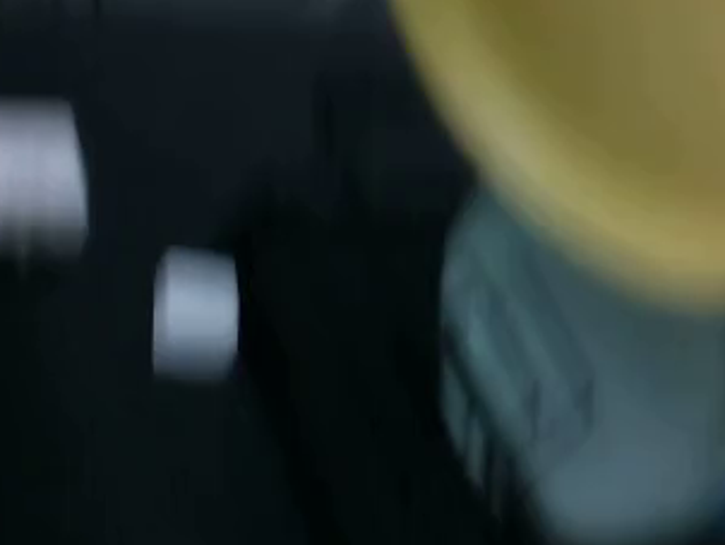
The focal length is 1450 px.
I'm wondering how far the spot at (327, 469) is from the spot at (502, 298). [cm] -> 11.8 centimetres.
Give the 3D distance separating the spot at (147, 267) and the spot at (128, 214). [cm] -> 3.1 centimetres.
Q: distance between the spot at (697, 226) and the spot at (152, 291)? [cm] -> 29.1 centimetres.
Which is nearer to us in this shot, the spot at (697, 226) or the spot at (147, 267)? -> The spot at (697, 226).
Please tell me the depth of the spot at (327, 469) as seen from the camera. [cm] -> 66.6 centimetres.
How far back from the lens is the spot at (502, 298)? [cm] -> 69.9 centimetres.
